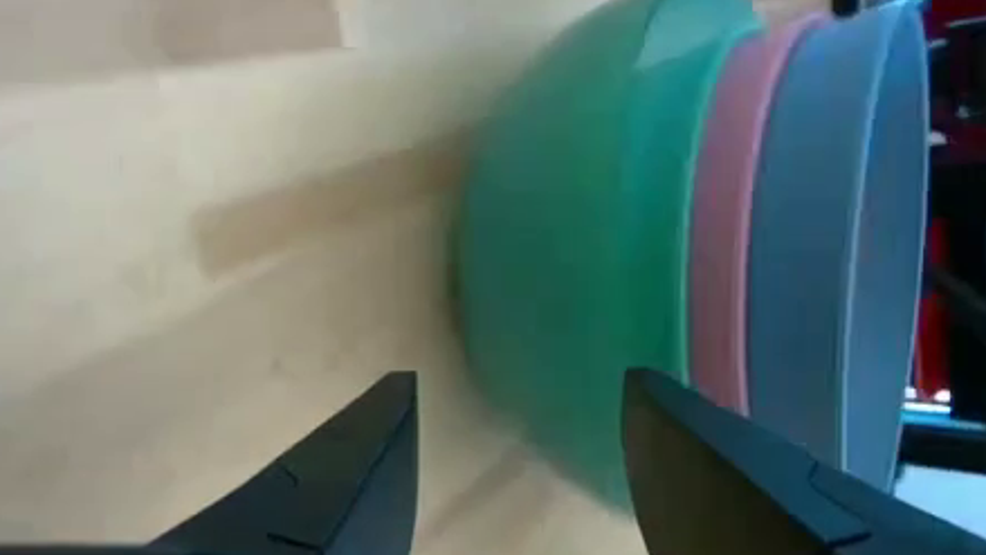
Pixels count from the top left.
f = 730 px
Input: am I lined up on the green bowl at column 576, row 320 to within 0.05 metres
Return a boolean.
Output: true
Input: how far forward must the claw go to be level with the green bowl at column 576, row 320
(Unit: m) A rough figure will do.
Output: approx. 0.06 metres
